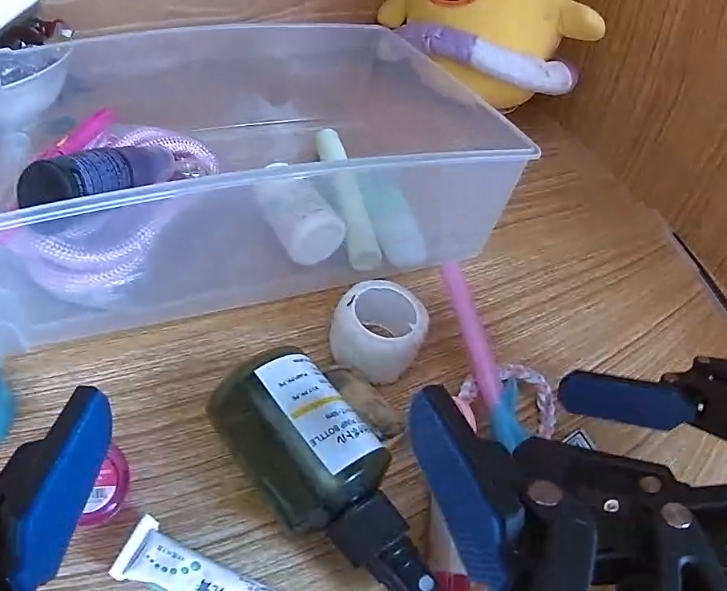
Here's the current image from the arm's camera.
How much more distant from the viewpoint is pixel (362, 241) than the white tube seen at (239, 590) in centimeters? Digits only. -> 8.7
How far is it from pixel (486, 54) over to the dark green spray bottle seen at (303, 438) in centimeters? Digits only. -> 29.5
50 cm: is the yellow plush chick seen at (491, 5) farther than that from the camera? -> nope
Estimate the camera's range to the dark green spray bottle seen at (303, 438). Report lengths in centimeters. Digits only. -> 13.9
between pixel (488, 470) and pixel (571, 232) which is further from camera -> pixel (571, 232)
